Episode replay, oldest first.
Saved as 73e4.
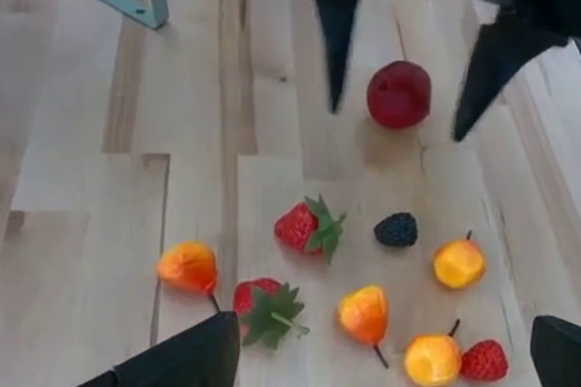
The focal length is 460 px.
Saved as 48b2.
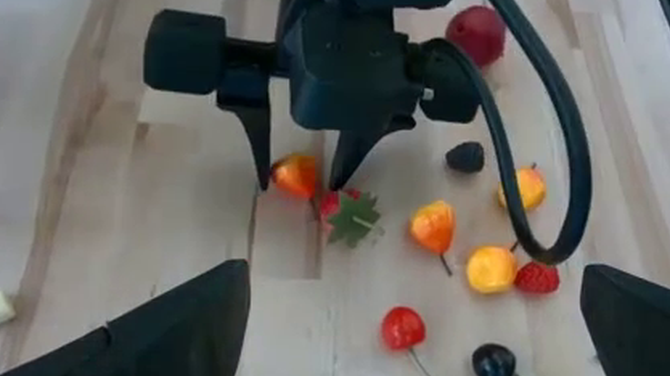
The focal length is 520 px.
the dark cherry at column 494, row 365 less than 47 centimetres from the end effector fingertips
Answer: Yes.
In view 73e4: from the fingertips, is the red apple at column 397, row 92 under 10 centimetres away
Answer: No.
